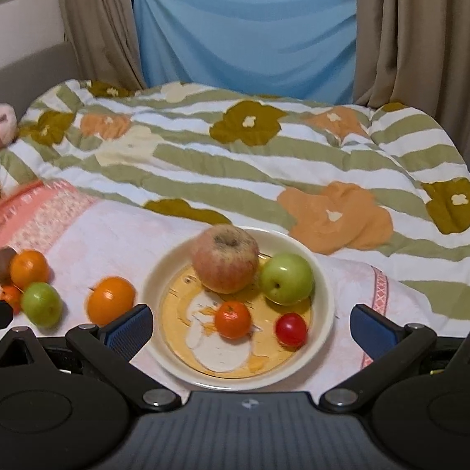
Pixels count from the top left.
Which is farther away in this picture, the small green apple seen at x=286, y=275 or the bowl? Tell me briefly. The bowl.
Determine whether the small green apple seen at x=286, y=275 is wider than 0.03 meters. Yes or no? Yes
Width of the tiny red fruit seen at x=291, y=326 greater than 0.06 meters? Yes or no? No
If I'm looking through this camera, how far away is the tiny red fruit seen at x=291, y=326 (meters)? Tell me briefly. Its depth is about 0.28 meters.
